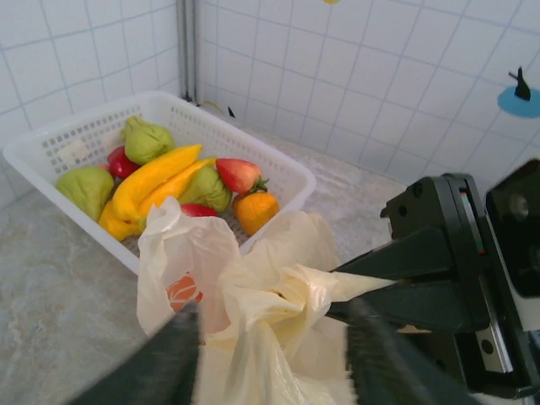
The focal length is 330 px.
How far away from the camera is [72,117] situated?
1.584 feet

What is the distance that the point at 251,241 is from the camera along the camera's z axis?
364 millimetres

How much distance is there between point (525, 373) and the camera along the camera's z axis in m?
0.134

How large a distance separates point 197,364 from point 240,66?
2.433 ft

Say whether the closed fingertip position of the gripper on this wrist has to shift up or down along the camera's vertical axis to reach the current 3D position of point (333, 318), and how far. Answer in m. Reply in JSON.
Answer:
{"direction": "down", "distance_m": 0.020}

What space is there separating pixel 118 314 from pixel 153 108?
34.7 centimetres

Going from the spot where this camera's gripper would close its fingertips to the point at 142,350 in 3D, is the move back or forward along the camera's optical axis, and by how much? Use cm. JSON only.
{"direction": "back", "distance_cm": 2.9}

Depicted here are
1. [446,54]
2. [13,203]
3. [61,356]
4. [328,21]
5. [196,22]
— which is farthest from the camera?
[196,22]

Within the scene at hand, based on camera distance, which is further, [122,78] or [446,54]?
[122,78]

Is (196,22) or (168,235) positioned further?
(196,22)

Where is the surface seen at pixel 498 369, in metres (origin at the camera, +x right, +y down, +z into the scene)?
(0.097, 0.070, 0.139)

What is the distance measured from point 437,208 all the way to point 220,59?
70.7 cm

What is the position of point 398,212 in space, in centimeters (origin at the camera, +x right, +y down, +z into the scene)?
(7.4, 0.5, 18.8)

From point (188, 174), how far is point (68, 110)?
244 mm

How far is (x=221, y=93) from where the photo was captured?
2.639ft

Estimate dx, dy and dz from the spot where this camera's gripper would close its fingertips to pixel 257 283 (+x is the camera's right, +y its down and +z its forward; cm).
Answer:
(-0.6, 0.2, 5.1)

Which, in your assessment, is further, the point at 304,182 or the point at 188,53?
the point at 188,53

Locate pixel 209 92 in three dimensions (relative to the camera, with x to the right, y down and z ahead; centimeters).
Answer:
(-14.7, -27.6, 81.6)

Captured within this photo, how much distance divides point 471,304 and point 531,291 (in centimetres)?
2.2

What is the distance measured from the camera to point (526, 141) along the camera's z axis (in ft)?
1.957

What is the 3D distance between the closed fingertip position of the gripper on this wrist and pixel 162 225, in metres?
0.094

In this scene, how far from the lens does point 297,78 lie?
2.305ft

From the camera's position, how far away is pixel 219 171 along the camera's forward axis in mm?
485

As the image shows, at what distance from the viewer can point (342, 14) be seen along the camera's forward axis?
597 millimetres

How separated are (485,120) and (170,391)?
706 millimetres

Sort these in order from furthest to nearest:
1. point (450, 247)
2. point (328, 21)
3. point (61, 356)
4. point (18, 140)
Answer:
point (328, 21), point (18, 140), point (61, 356), point (450, 247)

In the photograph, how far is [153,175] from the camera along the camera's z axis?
0.470 m
